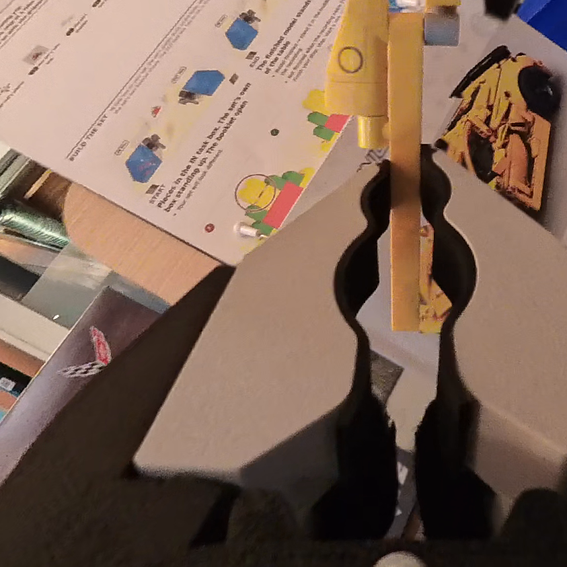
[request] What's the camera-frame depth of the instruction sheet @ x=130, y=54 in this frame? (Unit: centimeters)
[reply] 46.6 centimeters
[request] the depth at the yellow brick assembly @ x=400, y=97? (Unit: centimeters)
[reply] 11.9 centimeters
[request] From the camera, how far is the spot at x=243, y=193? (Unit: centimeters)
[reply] 40.9 centimeters
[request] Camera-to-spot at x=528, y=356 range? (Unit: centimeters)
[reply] 7.3 centimeters
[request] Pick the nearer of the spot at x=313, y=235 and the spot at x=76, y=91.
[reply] the spot at x=313, y=235
